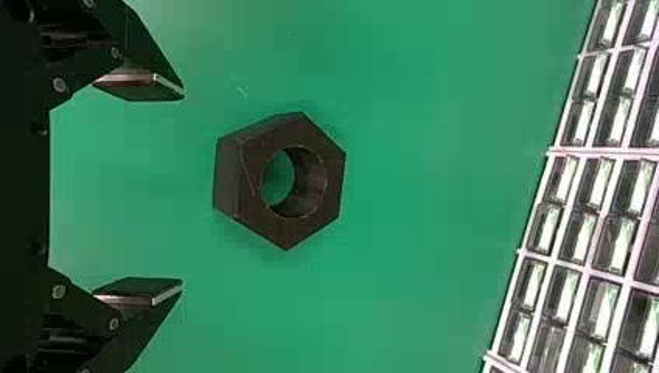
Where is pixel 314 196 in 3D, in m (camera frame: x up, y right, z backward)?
(-0.005, -0.013, -0.257)

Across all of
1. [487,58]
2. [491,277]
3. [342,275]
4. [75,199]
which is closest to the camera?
[75,199]

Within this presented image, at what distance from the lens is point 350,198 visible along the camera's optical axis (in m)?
0.321

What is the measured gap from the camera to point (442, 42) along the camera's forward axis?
1.191 ft

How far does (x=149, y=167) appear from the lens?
22.9 centimetres

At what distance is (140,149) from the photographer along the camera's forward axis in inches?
8.85

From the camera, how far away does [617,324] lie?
0.398 metres

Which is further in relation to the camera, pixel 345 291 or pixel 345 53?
pixel 345 291

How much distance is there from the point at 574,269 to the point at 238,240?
1.466ft

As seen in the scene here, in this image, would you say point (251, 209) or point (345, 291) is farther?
point (345, 291)

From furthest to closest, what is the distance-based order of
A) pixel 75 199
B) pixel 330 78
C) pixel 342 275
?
1. pixel 342 275
2. pixel 330 78
3. pixel 75 199

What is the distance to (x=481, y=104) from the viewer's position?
0.416 metres

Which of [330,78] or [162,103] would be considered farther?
[330,78]

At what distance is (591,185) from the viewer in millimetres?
464

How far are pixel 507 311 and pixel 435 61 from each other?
1.250ft

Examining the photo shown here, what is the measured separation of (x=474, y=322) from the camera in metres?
0.474

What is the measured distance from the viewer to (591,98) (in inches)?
19.68

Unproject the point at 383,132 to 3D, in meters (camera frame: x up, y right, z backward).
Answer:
(0.056, 0.052, -0.334)

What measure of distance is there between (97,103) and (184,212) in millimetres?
89

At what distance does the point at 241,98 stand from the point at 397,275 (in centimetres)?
24.5

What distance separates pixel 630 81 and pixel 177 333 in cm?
63.4

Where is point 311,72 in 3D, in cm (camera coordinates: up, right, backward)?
(9.9, -1.6, -28.3)

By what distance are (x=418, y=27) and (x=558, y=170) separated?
13.09 inches
